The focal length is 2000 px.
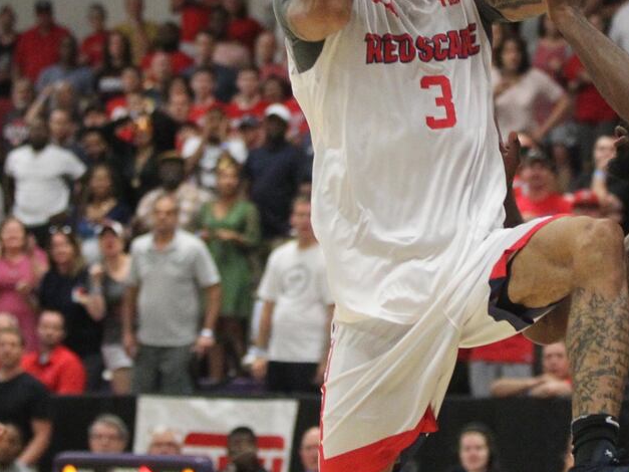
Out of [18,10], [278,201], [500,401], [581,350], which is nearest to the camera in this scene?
[581,350]

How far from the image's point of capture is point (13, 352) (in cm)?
1379

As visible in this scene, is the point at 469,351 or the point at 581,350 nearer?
the point at 581,350

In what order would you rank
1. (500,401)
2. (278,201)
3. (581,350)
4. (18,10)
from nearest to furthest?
(581,350)
(500,401)
(278,201)
(18,10)

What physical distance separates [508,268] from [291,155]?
33.7 ft

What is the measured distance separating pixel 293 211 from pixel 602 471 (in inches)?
410

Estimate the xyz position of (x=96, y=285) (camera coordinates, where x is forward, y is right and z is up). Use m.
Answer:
(15.04, -1.63, -0.37)

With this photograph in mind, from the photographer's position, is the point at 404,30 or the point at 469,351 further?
the point at 469,351

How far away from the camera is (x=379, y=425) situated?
5629 millimetres

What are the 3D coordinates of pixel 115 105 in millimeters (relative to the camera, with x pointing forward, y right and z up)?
(18342, -1813, 1188)

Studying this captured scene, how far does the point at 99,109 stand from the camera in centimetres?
1778

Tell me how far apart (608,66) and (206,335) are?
963 centimetres

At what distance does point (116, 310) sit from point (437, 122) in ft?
31.9

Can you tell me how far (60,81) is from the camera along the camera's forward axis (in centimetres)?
1966

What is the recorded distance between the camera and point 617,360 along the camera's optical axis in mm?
5148

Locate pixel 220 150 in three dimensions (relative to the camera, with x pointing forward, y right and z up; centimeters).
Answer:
(1636, -77, 70)

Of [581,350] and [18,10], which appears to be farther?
[18,10]

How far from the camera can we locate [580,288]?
5309 mm

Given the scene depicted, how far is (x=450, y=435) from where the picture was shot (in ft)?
40.4

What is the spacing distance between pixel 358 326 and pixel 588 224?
73 cm

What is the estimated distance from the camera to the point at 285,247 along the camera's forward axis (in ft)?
46.8

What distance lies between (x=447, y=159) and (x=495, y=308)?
47cm

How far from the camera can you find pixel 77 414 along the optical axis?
13737 mm
